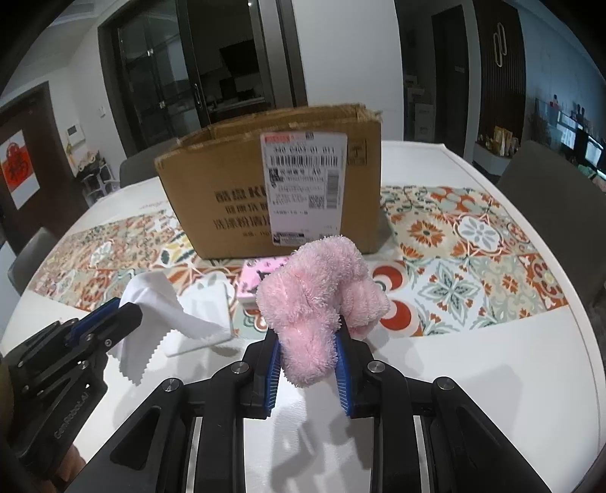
**So how far away from us is the round table at column 492, row 360 in this picture in inches? Number only.**
5.8

**Which one is closer up, the fluffy pink towel at column 314, row 284 or the cloth at column 159, row 303?**
fluffy pink towel

**Is distance camera to the spot at pixel column 467, row 146 smaller than 30 inches?**
No

**With the spot at pixel column 304, row 413 as zero, what's the depth of the open-topped cardboard box at column 235, row 182 in inches? Number only.**
2.2

**Which lies at a shorter distance from the camera: the spot at pixel column 388, row 288 or the spot at pixel column 424, row 136?**
spot at pixel column 388, row 288

**Camera-to-spot at pixel column 252, row 99 range in inches? Number only.**
104.6

**Less than 3.7 inches between the lens and the spot at pixel column 361, row 121?**
No

**distance from camera to the spot at pixel column 278, row 251 in inches? Number only.**
10.6

